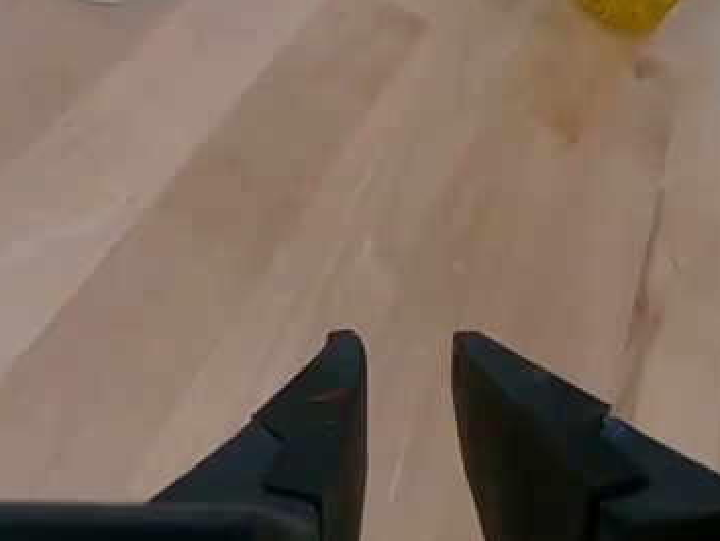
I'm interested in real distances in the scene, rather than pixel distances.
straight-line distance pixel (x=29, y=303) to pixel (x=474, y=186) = 18.0 cm.
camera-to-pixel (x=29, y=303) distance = 20.3 cm.
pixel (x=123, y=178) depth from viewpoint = 23.4 cm.
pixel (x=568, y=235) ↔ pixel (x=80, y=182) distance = 19.9 cm.
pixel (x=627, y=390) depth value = 26.0 cm.
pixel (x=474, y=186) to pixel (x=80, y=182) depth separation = 5.8 cm.
